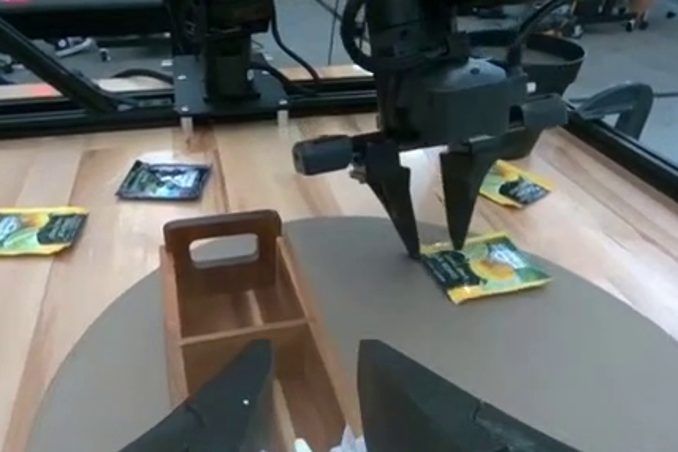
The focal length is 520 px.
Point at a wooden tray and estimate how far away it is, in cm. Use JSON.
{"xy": [236, 298], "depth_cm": 33.8}
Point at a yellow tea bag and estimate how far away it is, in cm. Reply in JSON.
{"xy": [487, 270], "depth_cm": 36.8}
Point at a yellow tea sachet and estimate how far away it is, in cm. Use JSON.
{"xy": [29, 230], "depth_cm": 40.8}
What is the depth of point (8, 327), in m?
0.328
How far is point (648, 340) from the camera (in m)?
0.318
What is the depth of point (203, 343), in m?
0.269
